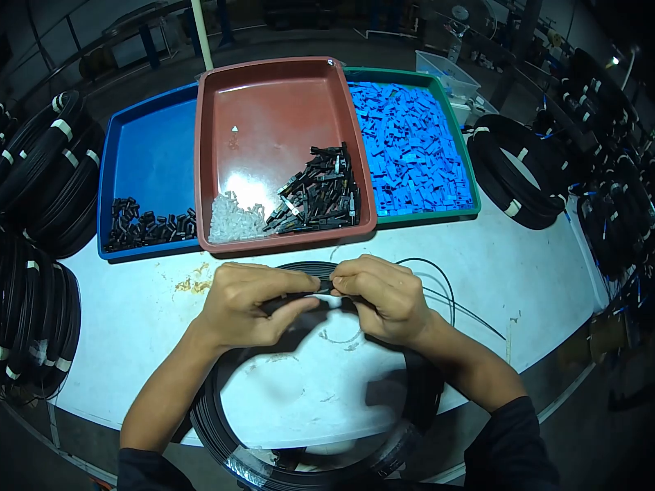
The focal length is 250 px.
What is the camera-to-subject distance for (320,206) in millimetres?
399

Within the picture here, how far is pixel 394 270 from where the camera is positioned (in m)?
0.222

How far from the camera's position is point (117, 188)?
36.1 cm

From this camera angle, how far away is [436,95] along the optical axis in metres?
0.443

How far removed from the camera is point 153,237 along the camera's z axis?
13.70 inches

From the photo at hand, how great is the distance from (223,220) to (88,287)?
322mm

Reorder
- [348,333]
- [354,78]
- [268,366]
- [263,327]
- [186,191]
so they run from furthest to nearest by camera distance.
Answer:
[354,78] → [186,191] → [348,333] → [268,366] → [263,327]

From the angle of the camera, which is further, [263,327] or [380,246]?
[380,246]

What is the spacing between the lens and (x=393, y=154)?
1.368ft

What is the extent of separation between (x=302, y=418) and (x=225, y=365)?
0.413ft

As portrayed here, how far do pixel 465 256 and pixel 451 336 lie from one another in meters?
0.198

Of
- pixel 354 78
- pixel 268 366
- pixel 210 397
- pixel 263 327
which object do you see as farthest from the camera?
pixel 354 78

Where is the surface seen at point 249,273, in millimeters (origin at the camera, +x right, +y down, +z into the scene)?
(-67, 24, 212)

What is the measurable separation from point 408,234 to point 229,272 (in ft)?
1.014

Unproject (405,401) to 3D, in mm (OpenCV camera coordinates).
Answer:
(110, 208, 281)

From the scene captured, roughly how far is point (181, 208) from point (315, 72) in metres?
0.361

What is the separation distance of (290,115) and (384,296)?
1.200 ft

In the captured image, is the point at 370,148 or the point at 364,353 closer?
the point at 364,353

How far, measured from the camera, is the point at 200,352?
0.212 meters

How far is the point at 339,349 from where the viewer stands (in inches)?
12.58

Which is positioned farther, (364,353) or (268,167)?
(268,167)

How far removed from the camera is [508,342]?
32.2 cm

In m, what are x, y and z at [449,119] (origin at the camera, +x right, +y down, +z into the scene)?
(0.259, -0.257, 0.430)
